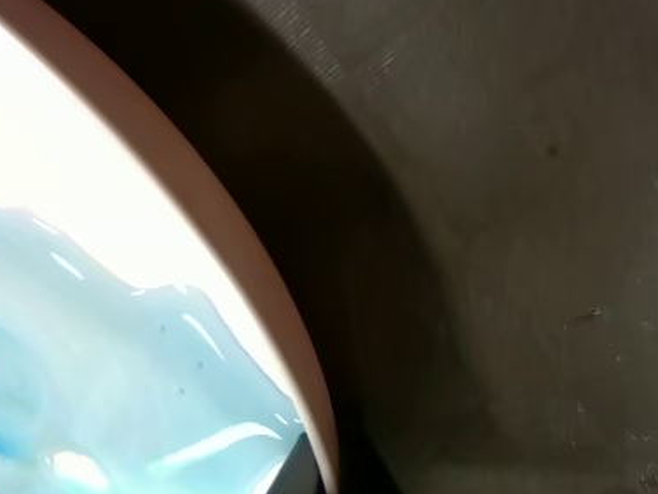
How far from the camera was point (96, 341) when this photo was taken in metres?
0.10

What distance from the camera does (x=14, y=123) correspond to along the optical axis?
78mm

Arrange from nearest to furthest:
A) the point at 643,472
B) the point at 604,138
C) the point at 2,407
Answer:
the point at 604,138
the point at 643,472
the point at 2,407

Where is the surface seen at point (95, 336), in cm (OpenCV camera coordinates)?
(-4.0, 1.5, 9.7)

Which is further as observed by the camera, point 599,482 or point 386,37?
point 599,482

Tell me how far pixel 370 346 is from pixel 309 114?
3.6 cm

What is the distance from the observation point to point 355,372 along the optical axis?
88mm

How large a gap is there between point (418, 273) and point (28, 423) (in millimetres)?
93

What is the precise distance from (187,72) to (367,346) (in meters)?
0.05

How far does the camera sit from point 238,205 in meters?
0.08

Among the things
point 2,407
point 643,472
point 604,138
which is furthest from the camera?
point 2,407

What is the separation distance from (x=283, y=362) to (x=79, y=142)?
41mm

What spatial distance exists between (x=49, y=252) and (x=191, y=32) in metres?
0.04

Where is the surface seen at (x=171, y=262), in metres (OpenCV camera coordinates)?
(-0.023, 0.002, 0.082)

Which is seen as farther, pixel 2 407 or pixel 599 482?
pixel 2 407

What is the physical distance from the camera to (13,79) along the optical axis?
0.242 feet

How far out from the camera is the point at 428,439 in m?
0.09

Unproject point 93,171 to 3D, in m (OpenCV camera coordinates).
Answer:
(-0.032, -0.010, 0.077)

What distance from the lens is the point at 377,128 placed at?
67mm

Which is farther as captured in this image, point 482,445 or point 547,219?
point 482,445

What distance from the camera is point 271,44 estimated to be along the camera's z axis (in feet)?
0.22

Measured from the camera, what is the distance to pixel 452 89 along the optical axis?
0.06m
